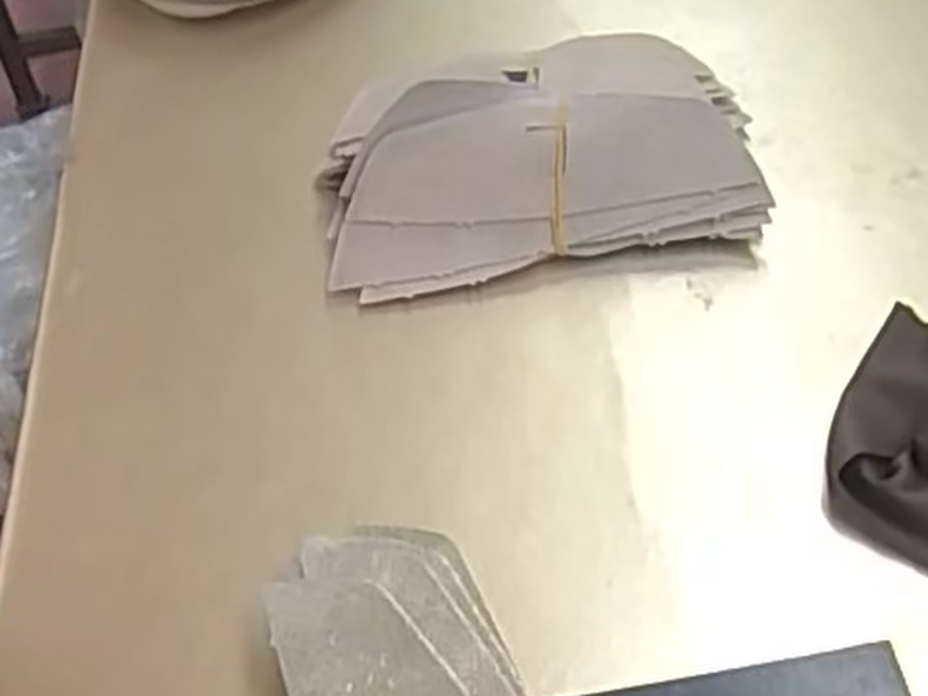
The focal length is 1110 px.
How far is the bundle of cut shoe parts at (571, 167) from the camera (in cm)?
48.1
